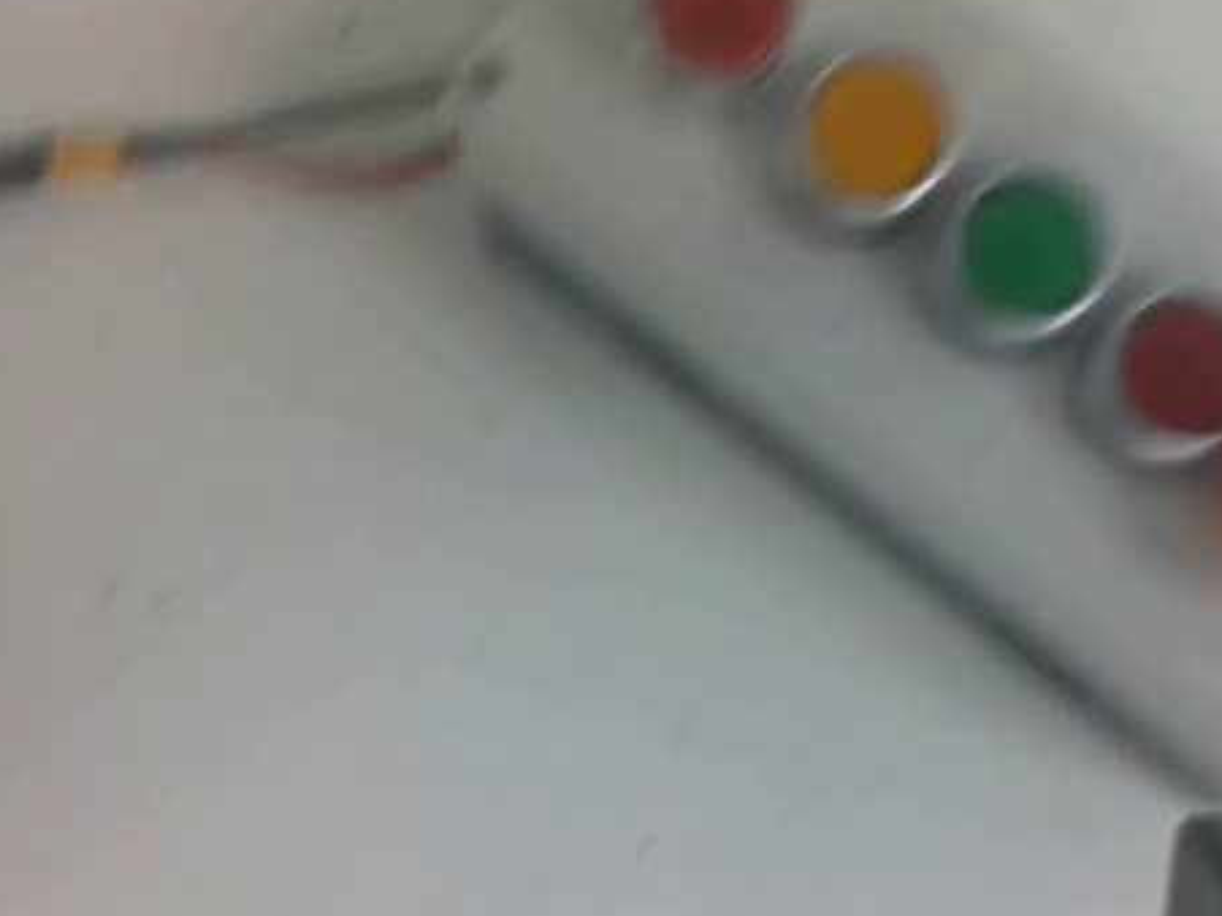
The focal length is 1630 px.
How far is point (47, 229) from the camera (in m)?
0.359
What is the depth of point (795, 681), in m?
0.345
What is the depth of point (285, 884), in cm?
33.9
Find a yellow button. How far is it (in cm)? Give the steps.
Position in the image: (876, 112)
Edge pixels: (877, 58), (877, 199)
Apparent size = 199 - 58 = 141 px
Physical size: about 2.5 cm
Depth = focal length * physical size / apparent size = 1630 * 2.5 / 141 = 28.9 cm
